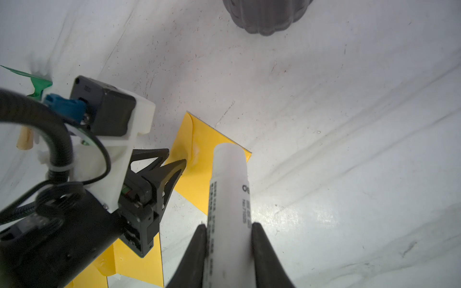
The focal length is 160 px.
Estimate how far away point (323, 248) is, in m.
0.195
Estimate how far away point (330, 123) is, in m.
0.183
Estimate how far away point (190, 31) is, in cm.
22.7
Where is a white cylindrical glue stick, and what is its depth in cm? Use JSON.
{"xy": [229, 261], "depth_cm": 6.7}
